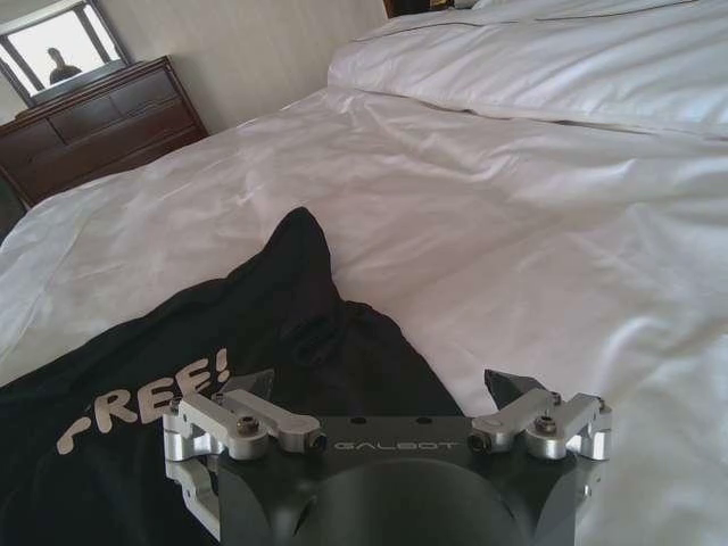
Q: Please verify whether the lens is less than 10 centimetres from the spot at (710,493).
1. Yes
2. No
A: 2
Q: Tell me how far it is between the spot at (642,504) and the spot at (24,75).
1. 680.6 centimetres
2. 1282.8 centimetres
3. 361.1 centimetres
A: 3
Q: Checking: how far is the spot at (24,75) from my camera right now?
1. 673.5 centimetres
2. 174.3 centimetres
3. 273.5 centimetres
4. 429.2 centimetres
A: 3
